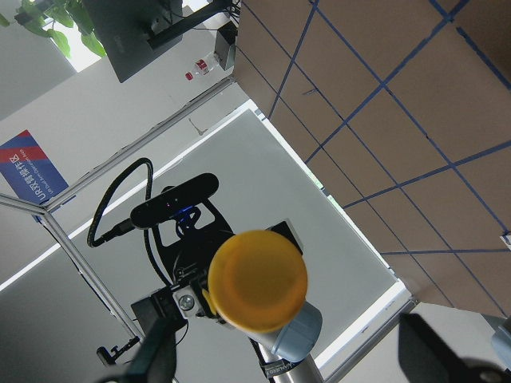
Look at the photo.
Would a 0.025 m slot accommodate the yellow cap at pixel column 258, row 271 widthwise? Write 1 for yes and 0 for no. 0
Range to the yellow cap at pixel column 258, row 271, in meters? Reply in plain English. Looks like 0.155 m.
